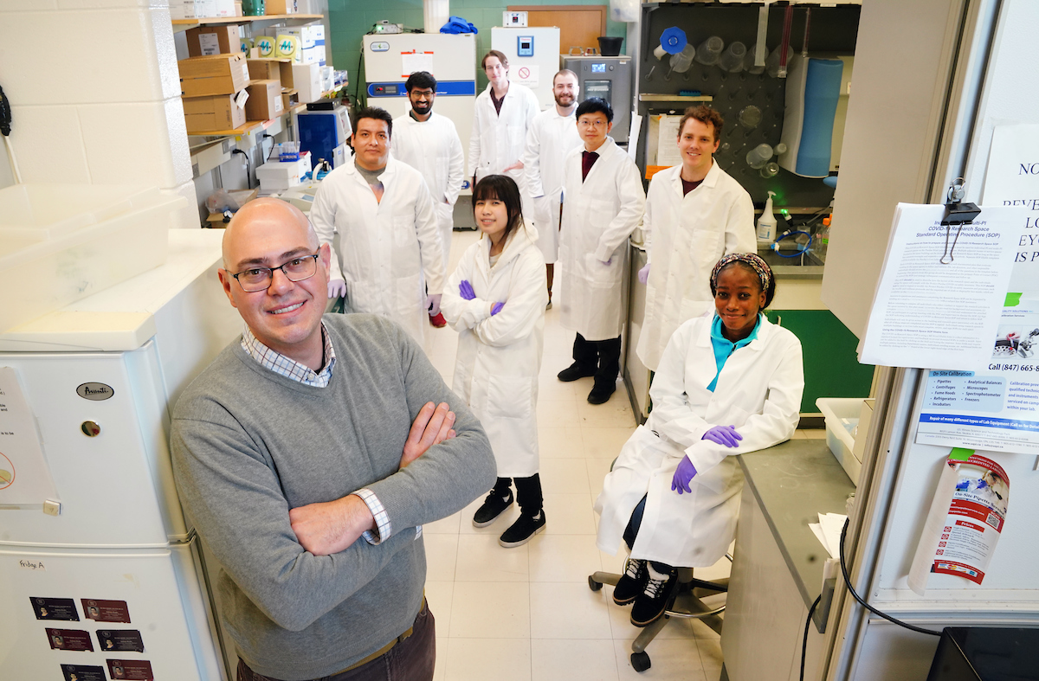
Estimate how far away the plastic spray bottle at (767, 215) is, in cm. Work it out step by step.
Edge pixels: (769, 191), (765, 243)
Physical size ≈ 25.7 cm
Size in pixels = √((769 − 765)² + (243 − 191)²) = 52 px
Focal length ≈ 720 px
Distance = focal length × physical size ÷ size in pixels = 720 × 25.7 ÷ 52 = 355.8 cm
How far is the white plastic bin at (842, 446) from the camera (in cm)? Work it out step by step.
Edge pixels: (856, 398), (854, 485)
Physical size ≈ 22.7 cm
Size in pixels = √((856 − 854)² + (485 − 398)²) = 87 px
Distance = focal length × physical size ÷ size in pixels = 720 × 22.7 ÷ 87 = 187.9 cm
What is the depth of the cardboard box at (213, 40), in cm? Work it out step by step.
Edge pixels: (187, 43), (239, 37)
Physical size ≈ 25.0 cm
Size in pixels = √((239 − 187)² + (43 − 37)²) = 52 px
Distance = focal length × physical size ÷ size in pixels = 720 × 25.0 ÷ 52 = 346.2 cm
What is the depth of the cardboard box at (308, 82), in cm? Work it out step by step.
Edge pixels: (306, 63), (306, 103)
Physical size ≈ 26.3 cm
Size in pixels = 103 − 63 = 40 px
Distance = focal length × physical size ÷ size in pixels = 720 × 26.3 ÷ 40 = 473.4 cm
